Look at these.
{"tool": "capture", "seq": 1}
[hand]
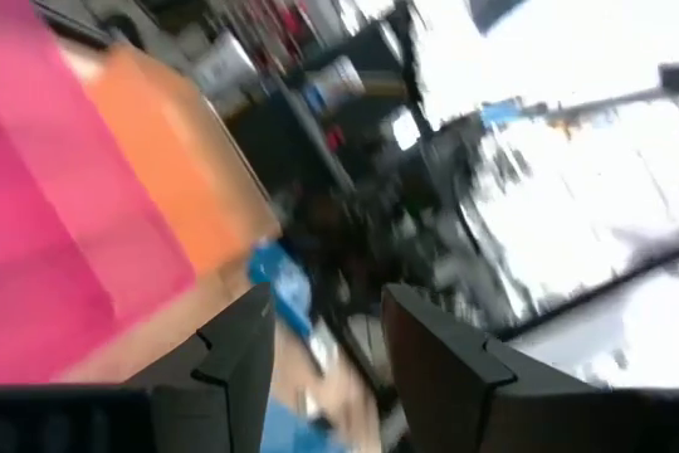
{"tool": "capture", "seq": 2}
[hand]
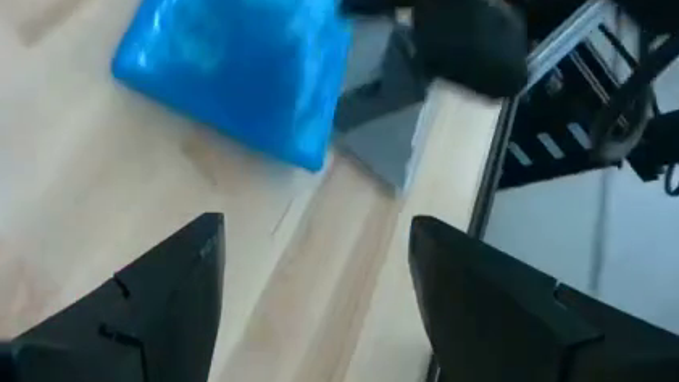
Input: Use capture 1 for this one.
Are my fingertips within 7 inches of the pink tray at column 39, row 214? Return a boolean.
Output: False
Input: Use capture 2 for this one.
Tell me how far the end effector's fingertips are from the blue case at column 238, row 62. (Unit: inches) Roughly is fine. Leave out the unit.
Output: 9
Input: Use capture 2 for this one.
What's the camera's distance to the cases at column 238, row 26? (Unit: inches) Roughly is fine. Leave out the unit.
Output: 13
